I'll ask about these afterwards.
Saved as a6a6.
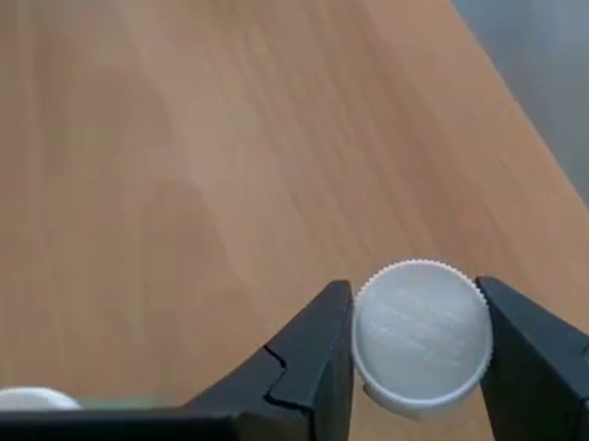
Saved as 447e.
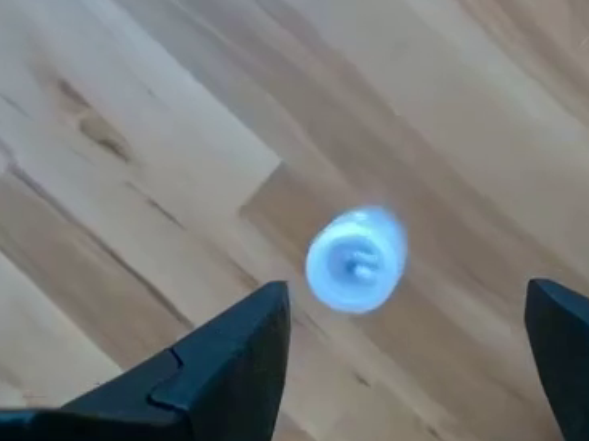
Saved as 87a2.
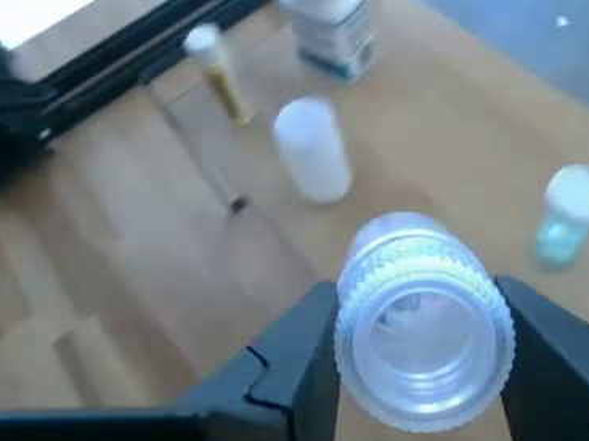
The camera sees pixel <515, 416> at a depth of 83 millimeters.
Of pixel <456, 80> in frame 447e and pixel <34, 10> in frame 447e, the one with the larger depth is pixel <34, 10> in frame 447e.
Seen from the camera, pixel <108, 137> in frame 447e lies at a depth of 263 millimeters.
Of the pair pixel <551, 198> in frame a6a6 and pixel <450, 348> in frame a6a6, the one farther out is pixel <551, 198> in frame a6a6.
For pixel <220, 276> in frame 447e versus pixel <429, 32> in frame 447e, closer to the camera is pixel <429, 32> in frame 447e.
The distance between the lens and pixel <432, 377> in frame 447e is 239 millimeters.
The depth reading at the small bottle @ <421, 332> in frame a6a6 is 90 millimeters.
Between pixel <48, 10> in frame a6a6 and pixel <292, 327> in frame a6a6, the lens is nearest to pixel <292, 327> in frame a6a6.
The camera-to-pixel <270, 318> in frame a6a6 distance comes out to 161 millimeters.
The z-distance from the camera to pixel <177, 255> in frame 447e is 262 millimeters.
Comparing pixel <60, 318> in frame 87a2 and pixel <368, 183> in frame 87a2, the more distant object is pixel <60, 318> in frame 87a2.
